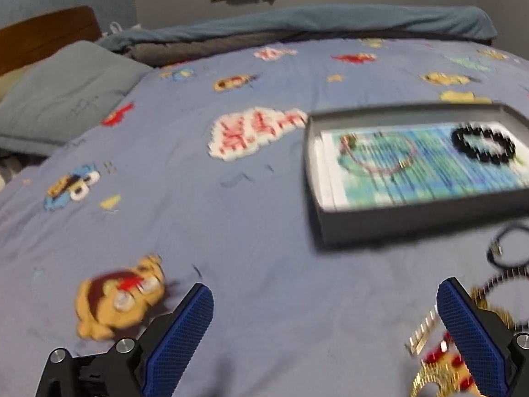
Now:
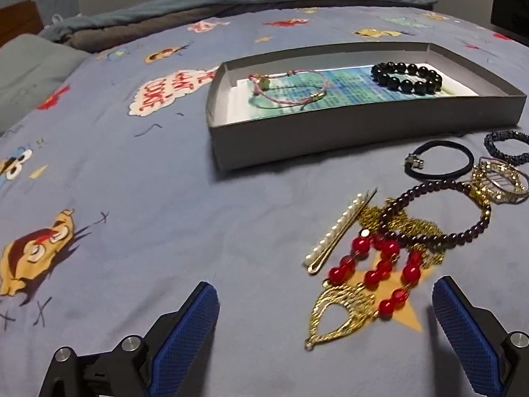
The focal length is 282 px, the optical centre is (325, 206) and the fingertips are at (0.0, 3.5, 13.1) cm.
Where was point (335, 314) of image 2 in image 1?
[430, 389]
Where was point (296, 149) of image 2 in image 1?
[394, 230]
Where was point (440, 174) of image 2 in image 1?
[515, 263]
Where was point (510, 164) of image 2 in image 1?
out of view
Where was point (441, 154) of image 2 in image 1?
[517, 240]
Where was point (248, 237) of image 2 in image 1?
[357, 316]
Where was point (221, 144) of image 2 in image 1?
[329, 222]
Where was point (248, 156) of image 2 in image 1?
[353, 235]
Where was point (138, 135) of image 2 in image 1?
[226, 184]
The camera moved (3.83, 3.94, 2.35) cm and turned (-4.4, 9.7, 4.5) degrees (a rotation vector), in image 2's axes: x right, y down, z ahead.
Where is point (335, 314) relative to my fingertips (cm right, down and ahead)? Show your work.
Match in image 1: (430, 389)
Lens distortion: too large to triangulate
Estimated depth ~ 11.7 cm
Right of the camera ~ 0.4 cm
Down from the camera ~ 4.7 cm
From the fingertips = (right, down, depth) - fingertips = (0.4, 4.7, 11.7) - (0.0, 3.5, 13.1) = (0.4, 1.2, -1.4) cm
Is that point where the fingertips would close? yes
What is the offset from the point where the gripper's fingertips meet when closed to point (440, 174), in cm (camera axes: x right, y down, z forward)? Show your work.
Match in image 1: (515, 263)
Lens distortion: too large to triangulate
Estimated depth ~ 17.9 cm
Right of the camera ~ 7.8 cm
Down from the camera ~ -2.1 cm
From the fingertips = (right, down, depth) - fingertips = (7.8, -2.1, 17.9) - (0.0, 3.5, 13.1) = (7.8, -5.6, 4.8) cm
Is that point where the fingertips would close? no
